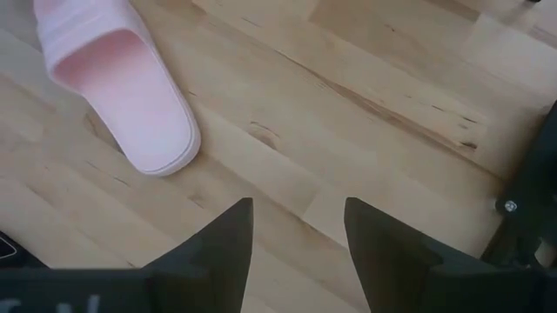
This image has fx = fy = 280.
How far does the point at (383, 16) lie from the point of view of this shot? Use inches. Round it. It's roughly 12 inches from the lens.
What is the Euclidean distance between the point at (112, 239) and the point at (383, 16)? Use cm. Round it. About 38 centimeters, straight-line.
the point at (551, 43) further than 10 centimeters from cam yes
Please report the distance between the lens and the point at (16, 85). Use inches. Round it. 13 inches.
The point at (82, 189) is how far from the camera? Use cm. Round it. Somewhere near 31 centimeters.
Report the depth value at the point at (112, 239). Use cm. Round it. Its depth is about 30 centimeters.
